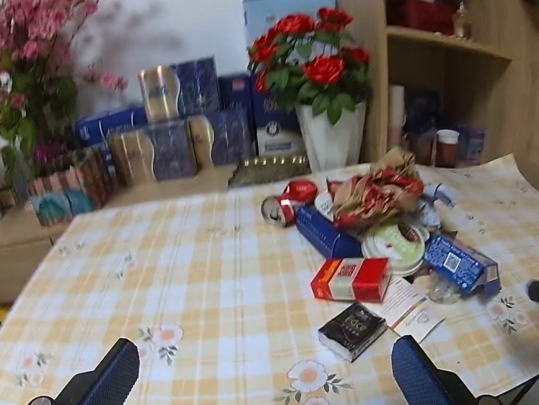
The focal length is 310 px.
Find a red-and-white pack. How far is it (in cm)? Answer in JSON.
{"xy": [352, 280], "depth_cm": 34.8}
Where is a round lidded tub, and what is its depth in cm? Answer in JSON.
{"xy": [397, 242], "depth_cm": 38.1}
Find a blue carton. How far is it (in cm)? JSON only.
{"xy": [461, 265], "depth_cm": 32.6}
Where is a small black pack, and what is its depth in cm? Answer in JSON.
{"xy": [352, 332], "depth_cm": 31.5}
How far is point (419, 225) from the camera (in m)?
0.43
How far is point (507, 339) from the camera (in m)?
0.28
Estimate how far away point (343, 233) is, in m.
0.41
